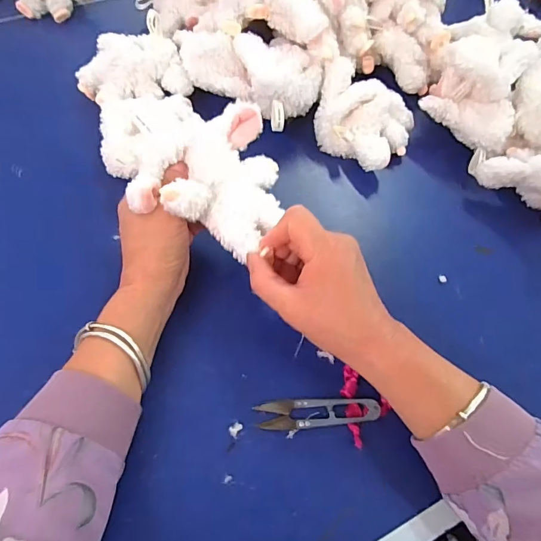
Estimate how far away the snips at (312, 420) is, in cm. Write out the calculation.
Edge pixels: (255, 410), (380, 405)
Actual size ≈ 10.5 cm
Size in the image = sqrt((380 - 255)^2 + (410 - 405)^2) = 125 px
Focal length ≈ 420 px
Distance = focal length * actual size / size in the image = 420 * 10.5 / 125 = 35.3 cm
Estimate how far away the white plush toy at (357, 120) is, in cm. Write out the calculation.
Edge pixels: (347, 57), (347, 159)
Actual size ≈ 11.4 cm
Size in the image = 159 - 57 = 102 px
Distance = focal length * actual size / size in the image = 420 * 11.4 / 102 = 46.9 cm
